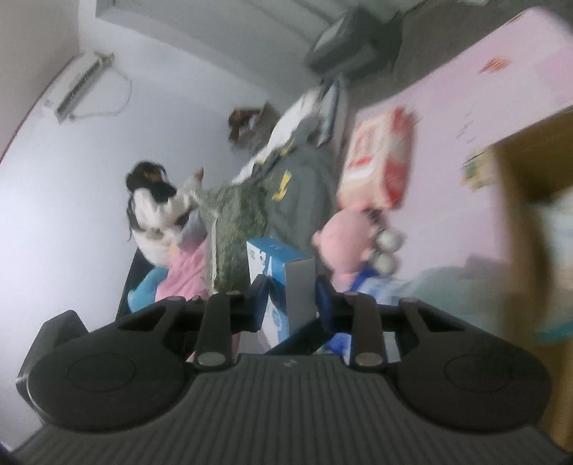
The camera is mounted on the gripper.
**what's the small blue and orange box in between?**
it's between the two black fingers of the gripper.

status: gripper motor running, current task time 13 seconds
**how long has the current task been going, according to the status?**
the status says the task time is 13 seconds.

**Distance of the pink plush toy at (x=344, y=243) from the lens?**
~39.1 centimetres

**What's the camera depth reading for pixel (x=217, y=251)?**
~67.3 centimetres

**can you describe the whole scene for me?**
a black gripper is reaching over a pale surface and has a small blue and orange box between its fingers. beyond it there's a jumble of soft-looking items, bags and packets, including a pink fluffy thing. part of a brown cardboard box shows on the right, and that side of the picture is blurry.

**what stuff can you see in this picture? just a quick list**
black gripper, blue and orange box, pink fluffy thing, bags, cardboard box

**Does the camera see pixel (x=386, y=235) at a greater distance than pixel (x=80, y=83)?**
nope

